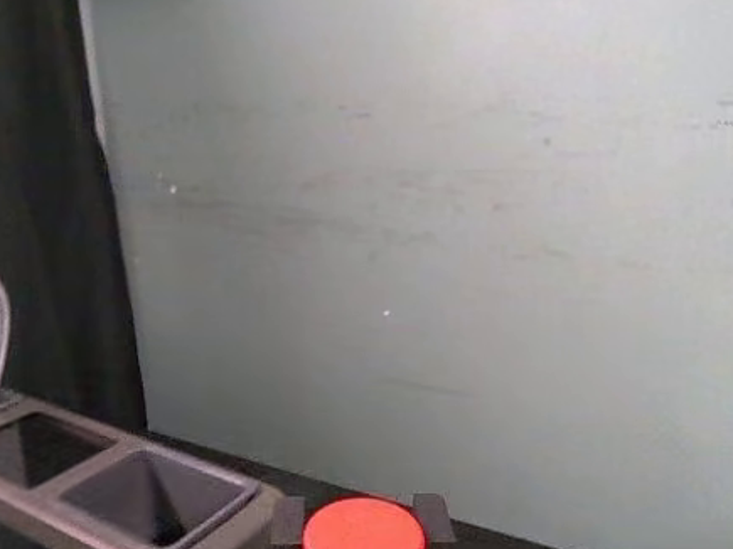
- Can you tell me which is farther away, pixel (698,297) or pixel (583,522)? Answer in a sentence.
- I think pixel (583,522).
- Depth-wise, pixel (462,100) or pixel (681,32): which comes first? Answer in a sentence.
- Pixel (681,32) is in front.
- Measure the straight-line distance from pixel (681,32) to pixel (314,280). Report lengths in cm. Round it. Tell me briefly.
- Just about 47 centimeters.
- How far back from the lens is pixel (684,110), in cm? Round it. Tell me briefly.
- Depth: 62 centimeters.
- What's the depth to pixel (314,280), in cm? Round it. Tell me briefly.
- Around 83 centimeters.
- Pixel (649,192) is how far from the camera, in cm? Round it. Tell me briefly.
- 65 centimeters.
